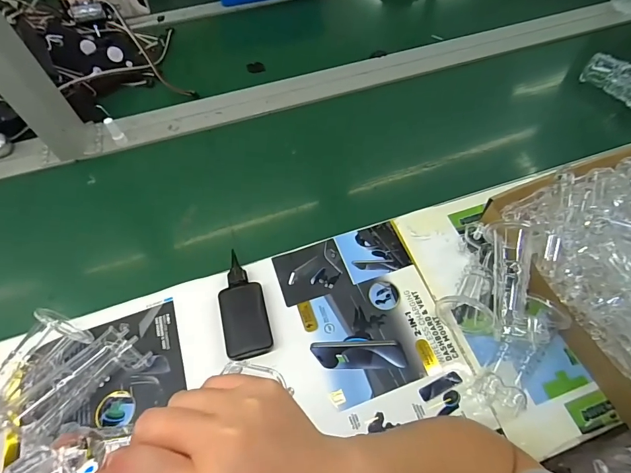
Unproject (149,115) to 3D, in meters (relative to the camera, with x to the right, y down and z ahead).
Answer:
(-0.314, -0.229, 0.723)

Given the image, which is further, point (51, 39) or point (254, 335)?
point (51, 39)

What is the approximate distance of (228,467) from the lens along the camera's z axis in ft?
0.545

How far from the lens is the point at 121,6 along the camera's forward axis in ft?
2.844

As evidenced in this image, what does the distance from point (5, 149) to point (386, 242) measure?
2.214 feet

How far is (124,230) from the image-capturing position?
68.9 cm

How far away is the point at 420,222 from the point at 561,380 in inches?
10.32

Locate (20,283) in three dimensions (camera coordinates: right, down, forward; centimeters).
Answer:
(-50.5, 8.2, 66.3)

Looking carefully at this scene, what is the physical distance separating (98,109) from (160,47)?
20.3cm

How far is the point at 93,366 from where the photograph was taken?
0.434 metres

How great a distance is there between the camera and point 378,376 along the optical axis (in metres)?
0.438

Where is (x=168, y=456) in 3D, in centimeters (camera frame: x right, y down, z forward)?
(-6.5, 9.8, 16.8)

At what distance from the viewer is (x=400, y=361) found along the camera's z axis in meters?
0.447

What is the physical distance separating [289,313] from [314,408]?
0.118 m

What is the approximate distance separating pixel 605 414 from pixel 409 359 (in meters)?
0.218

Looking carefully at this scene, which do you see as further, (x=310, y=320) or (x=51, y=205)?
(x=51, y=205)

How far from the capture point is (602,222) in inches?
16.15

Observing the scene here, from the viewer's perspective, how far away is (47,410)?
1.399ft

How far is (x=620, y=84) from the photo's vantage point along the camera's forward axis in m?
0.666

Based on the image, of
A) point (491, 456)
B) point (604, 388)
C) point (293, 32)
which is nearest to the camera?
point (491, 456)

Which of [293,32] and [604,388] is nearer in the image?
[604,388]

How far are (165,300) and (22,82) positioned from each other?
37.5 centimetres

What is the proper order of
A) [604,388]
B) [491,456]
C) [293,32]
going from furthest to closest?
[293,32] → [604,388] → [491,456]
